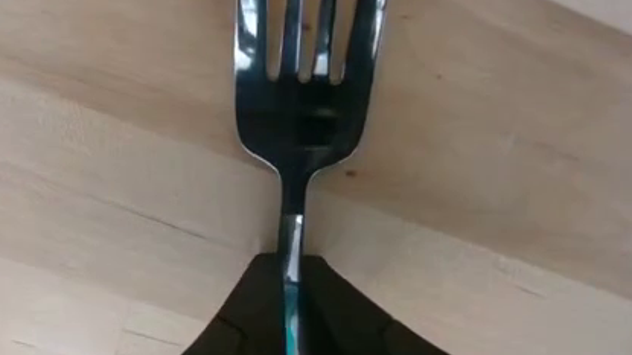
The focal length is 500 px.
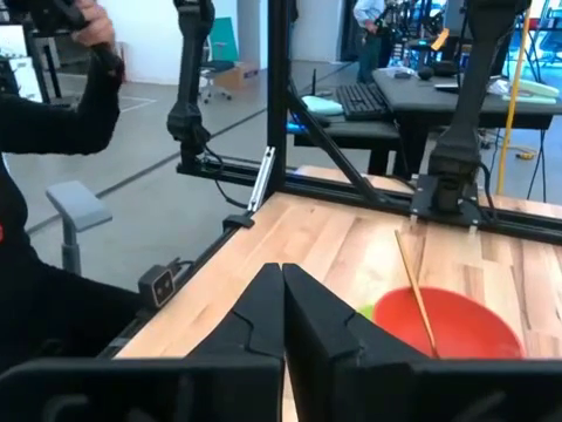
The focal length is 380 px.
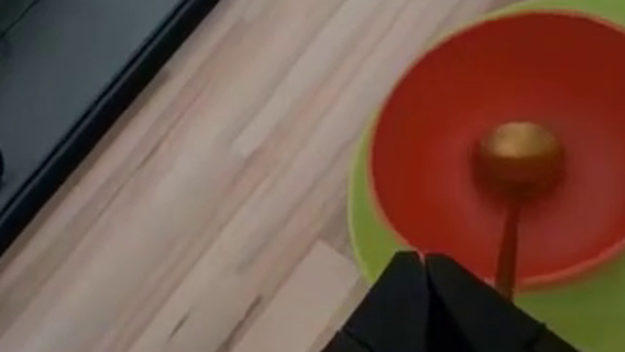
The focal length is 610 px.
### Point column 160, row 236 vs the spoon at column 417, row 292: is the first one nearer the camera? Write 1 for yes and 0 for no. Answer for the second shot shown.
0

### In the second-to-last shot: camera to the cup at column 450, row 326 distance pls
~0.481 metres

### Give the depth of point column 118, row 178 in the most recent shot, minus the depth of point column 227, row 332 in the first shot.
0.458 metres

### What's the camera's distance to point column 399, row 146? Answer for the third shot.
~0.336 metres

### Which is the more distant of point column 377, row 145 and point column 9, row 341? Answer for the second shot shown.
point column 377, row 145

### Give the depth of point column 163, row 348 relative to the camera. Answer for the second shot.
~0.477 metres

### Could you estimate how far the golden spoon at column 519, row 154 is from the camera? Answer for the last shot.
~0.331 metres

